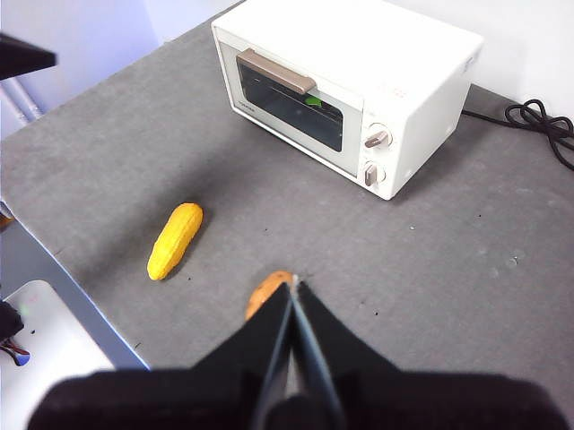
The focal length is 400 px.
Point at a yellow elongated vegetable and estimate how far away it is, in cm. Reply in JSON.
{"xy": [184, 221], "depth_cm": 62.0}
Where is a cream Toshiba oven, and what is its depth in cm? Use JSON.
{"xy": [360, 82], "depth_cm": 53.3}
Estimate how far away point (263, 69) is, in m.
0.60
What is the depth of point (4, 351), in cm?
54.3
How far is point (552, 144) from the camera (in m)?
0.71
